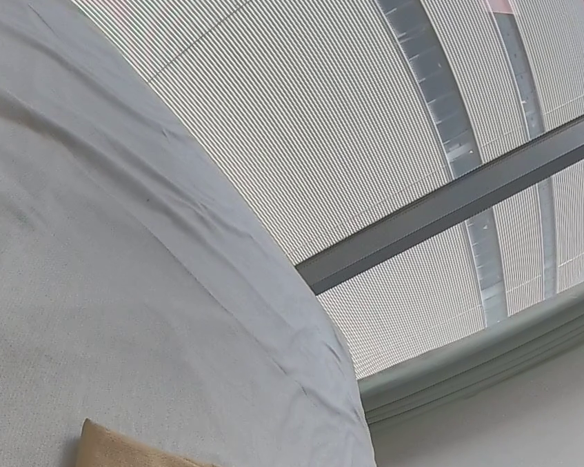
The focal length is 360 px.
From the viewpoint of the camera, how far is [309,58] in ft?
3.90

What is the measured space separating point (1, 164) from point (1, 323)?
0.603ft

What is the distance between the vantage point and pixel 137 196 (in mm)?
519

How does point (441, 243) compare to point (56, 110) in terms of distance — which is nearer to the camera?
point (56, 110)

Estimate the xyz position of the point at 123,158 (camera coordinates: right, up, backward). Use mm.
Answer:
(-260, 133, -547)

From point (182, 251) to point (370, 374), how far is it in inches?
61.98

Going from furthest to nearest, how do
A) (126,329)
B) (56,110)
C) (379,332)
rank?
(379,332), (56,110), (126,329)

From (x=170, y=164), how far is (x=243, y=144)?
1.863ft

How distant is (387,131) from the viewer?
4.470 ft

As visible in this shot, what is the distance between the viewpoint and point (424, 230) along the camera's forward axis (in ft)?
4.73

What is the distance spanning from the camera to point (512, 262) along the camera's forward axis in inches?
63.71

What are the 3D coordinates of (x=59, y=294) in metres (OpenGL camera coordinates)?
(-0.209, -0.046, -0.279)

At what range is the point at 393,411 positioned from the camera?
1814mm

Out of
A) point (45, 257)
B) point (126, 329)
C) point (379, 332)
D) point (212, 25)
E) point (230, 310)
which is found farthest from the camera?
point (379, 332)

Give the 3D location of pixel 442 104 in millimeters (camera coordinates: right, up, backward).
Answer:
(557, 486, -1348)

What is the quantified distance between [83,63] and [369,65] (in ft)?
2.99

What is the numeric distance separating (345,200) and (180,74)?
75.0 cm

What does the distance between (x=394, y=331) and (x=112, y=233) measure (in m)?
1.55

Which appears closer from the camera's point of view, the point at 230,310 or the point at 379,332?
the point at 230,310

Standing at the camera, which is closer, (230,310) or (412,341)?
(230,310)

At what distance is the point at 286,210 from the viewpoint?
1.45 metres

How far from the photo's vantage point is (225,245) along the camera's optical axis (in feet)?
2.52

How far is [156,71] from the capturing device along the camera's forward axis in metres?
1.10
